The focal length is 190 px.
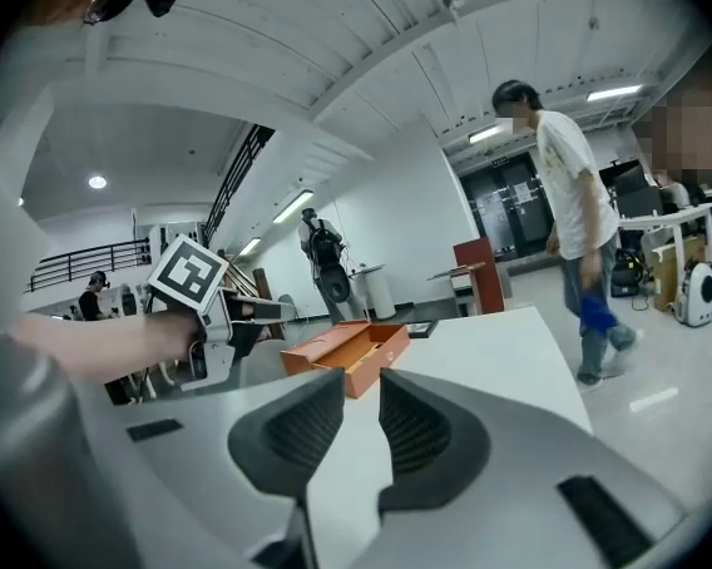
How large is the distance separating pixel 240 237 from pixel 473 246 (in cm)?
516.3

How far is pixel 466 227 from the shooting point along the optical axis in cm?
223.3

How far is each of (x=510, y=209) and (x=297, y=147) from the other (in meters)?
4.68

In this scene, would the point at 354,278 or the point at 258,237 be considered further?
the point at 258,237

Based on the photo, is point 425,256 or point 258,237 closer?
point 425,256

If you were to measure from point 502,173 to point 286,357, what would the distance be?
5485 millimetres

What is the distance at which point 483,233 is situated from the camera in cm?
410.7

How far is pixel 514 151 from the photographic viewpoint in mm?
2797

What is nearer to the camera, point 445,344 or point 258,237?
point 445,344

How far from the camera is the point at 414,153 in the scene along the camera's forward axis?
237.8cm

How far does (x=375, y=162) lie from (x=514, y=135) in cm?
312.4

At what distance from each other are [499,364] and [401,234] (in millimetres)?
2703

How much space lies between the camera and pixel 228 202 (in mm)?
3745

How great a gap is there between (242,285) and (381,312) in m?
3.01

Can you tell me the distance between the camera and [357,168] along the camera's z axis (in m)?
2.96

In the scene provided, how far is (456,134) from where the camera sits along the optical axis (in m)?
2.46

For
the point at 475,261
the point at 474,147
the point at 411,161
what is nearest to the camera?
the point at 475,261

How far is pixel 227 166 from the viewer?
5.21 m

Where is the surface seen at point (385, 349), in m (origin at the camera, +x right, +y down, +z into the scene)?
(0.066, 0.146, 0.412)

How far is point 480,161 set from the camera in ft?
10.92

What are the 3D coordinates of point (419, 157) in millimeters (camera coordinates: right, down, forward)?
(922, -1857, 2355)

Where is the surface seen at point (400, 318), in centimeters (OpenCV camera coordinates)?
(61.2, 47.9, 255.0)

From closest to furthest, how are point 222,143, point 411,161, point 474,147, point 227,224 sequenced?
point 411,161 < point 474,147 < point 227,224 < point 222,143
